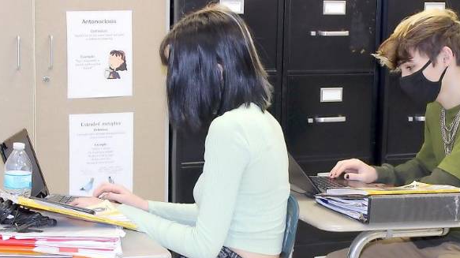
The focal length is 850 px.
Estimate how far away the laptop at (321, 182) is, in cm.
248.0
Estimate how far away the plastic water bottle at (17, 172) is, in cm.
220.1
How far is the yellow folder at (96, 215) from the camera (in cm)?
192.2
